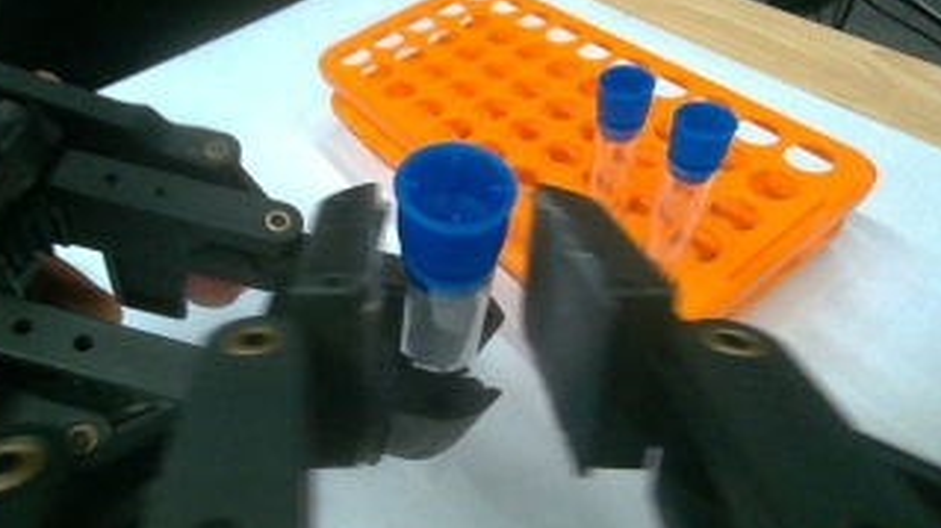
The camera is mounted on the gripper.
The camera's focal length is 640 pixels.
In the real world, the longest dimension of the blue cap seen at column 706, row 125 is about 22 mm.
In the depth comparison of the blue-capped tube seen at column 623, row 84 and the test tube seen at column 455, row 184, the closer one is the test tube.
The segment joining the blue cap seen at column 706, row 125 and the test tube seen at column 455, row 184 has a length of 121 mm.
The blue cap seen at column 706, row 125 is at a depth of 170 mm.
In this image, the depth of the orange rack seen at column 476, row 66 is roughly 327 mm.
